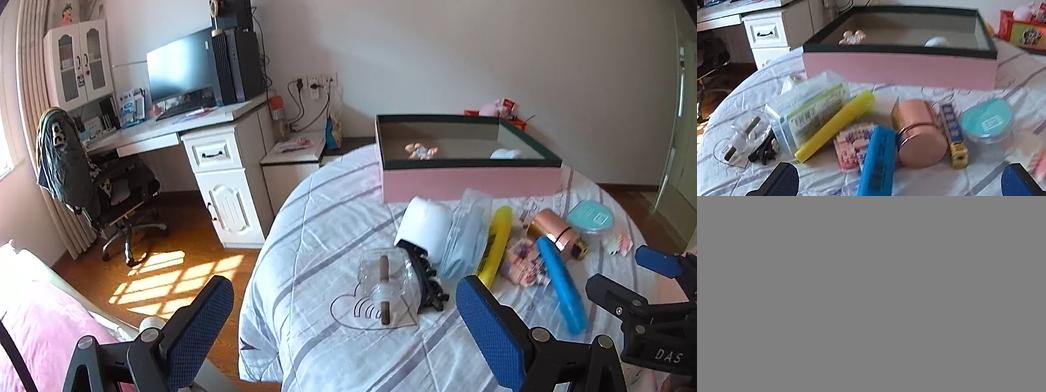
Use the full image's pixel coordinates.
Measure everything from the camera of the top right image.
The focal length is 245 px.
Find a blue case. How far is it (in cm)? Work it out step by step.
Position in the image: (875, 183)
Opposite edges: (858, 184), (892, 188)
Size in pixels = √((892 - 858)² + (188 - 184)²) = 34 px
Actual size ≈ 2.6 cm
Distance = focal length × actual size / size in pixels = 245 × 2.6 / 34 = 18.7 cm
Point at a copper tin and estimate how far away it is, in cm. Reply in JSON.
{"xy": [920, 138], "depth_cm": 20.2}
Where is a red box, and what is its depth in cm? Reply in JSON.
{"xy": [1027, 32], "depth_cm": 117.2}
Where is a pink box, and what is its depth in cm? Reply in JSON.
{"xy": [898, 65], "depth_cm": 32.4}
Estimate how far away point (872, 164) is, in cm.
18.6
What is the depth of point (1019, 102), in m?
0.288
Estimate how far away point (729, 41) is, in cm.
190.9
